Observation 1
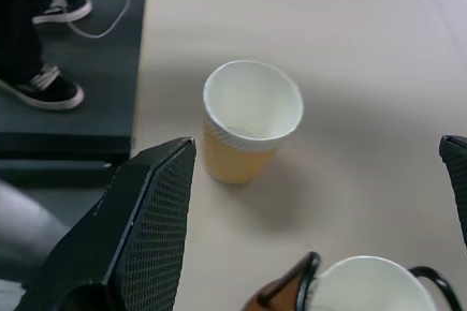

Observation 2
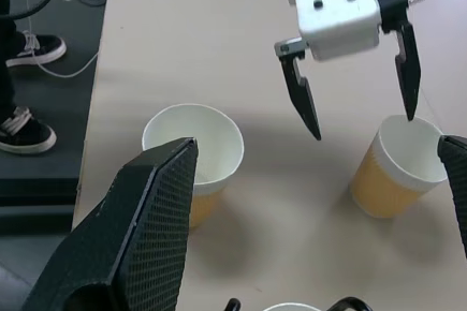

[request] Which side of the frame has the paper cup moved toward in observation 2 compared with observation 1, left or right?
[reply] Right
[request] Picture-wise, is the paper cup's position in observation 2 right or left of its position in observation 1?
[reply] Right
